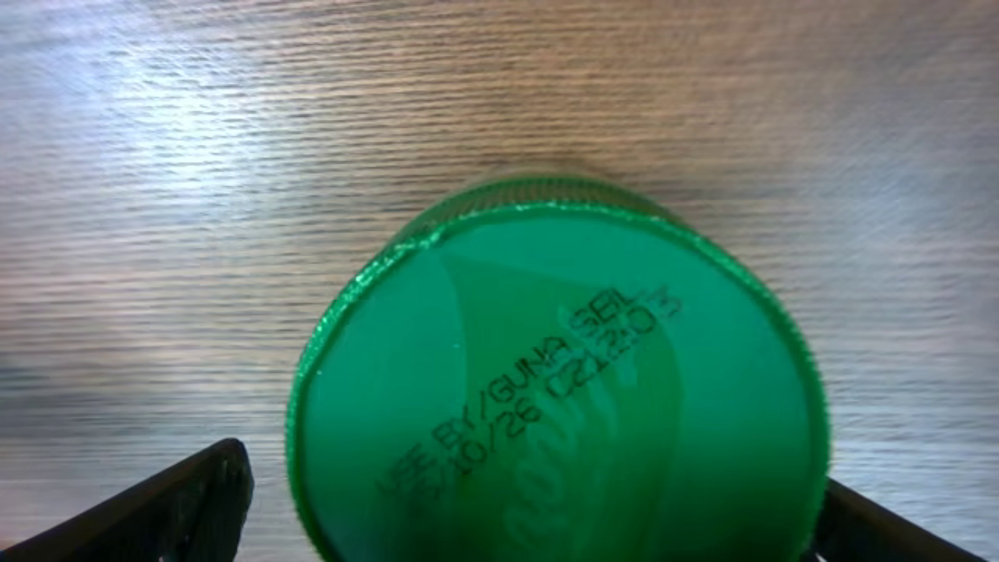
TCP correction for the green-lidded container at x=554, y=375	Right 1 centimeter; up 3 centimeters.
